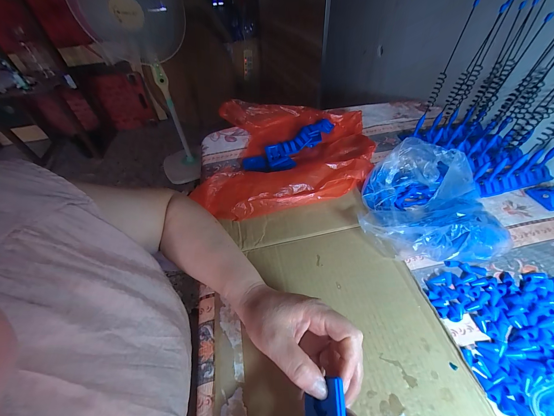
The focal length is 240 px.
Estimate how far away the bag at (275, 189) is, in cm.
47.5
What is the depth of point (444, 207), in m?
0.29
